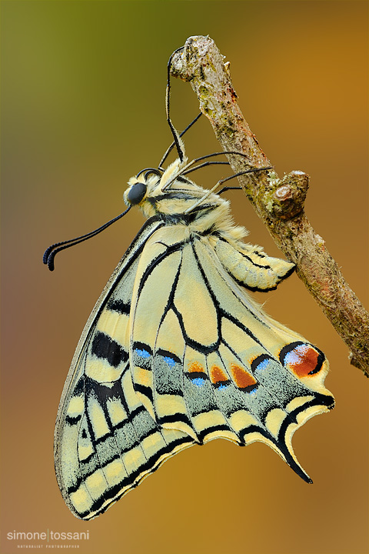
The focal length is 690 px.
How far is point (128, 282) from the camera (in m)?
0.084
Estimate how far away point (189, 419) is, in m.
0.082
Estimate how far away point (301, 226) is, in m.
0.073
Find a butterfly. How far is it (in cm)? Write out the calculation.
Pixel: (179, 347)
Edges: (99, 513), (225, 162)
Size in pixels = sqrt((225 - 99)^2 + (513 - 162)^2) = 373 px
Real size: about 4.5 cm
Distance from the camera = focal length * real size / size in pixels = 690 * 4.5 / 373 = 8.3 cm
